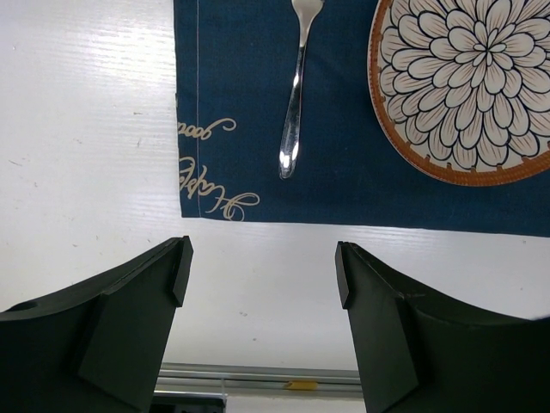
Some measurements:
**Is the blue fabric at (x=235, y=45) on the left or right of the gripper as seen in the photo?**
Confirmed: left.

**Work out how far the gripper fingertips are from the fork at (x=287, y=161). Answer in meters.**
It measures 0.164 meters.

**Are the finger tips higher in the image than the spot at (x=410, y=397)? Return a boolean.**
True.

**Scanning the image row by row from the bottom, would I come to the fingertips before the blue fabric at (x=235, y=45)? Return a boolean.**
True.

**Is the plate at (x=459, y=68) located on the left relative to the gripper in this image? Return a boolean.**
False

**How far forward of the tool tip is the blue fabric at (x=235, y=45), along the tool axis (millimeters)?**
The blue fabric at (x=235, y=45): 184 millimeters.

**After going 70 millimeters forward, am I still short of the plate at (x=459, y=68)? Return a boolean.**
True

